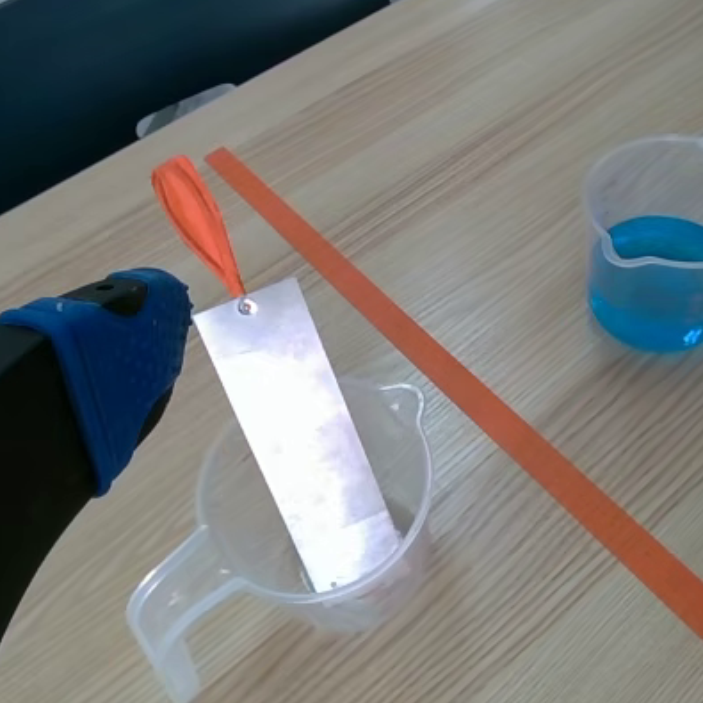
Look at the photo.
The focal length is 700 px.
Input: Suppose you stand behind the camera facing the same way. Which shoulder, left or right, is the dark blue chair located at <127, 40> closer to?
Output: left
Input: If the gripper traveled in a straight line from the camera to each object, which trip would be shorter, the dark blue chair located at <127, 40> or the metal strip located at <296, 428>?
Output: the metal strip
Input: If this image loads line by line from the top down, which of the orange-red tag located at <191, 214> or the dark blue chair located at <127, 40> appears on screen first?
Output: the dark blue chair
Input: Seen from the camera, in which direction would pushing the dark blue chair located at <127, 40> sideways never bring it nearer to the metal strip located at <296, 428>: right or left?
Output: left
Input: Comparing closeness to the camera, which of these claims is accurate: the orange-red tag located at <191, 214> is nearer or the dark blue chair located at <127, 40> is nearer?
Output: the orange-red tag is nearer
Input: If you scatter-plot the objects' pixel coordinates on matplotlib's default y-up axes without inverting them, which of the metal strip located at <296, 428> or the dark blue chair located at <127, 40> is plotted lower?
Output: the dark blue chair
